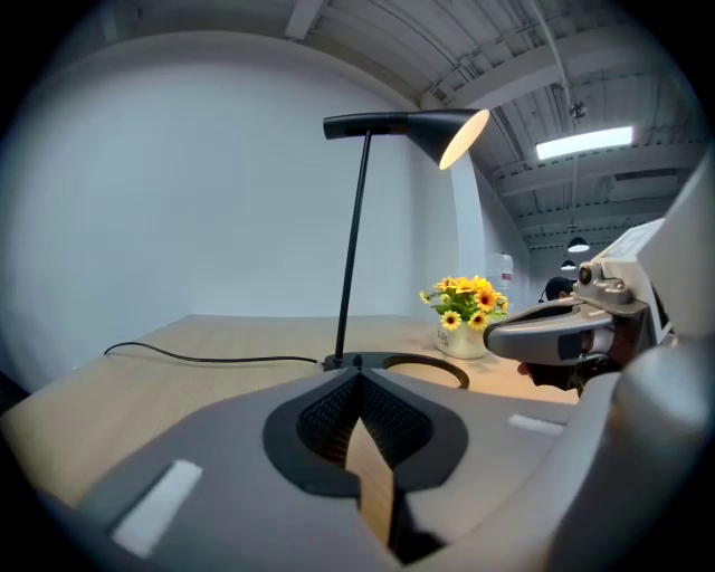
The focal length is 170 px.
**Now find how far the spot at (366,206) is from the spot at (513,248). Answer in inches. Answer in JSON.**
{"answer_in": 170.7}

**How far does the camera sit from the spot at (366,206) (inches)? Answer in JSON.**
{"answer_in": 36.3}

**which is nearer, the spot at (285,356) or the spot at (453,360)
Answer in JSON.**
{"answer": "spot at (285,356)"}

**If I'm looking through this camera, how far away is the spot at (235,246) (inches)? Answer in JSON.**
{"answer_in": 22.8}

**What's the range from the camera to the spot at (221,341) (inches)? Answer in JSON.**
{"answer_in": 11.6}

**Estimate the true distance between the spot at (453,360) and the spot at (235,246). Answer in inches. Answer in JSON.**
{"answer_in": 31.4}

